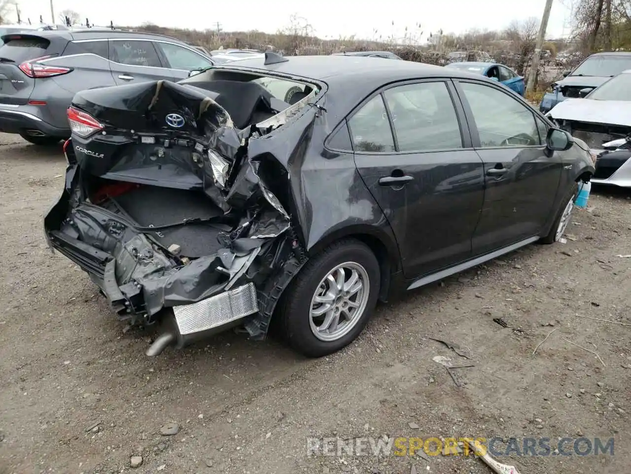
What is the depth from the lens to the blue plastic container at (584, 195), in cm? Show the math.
Edge pixels: (585, 182), (579, 208)
Physical span parallel to the image plane ~ 27.7 cm
Span in pixels = sqrt((585 - 579)**2 + (208 - 182)**2) = 27 px
Focal length ~ 480 px
Distance from the camera = focal length * physical span / span in pixels = 480 * 27.7 / 27 = 492.4 cm
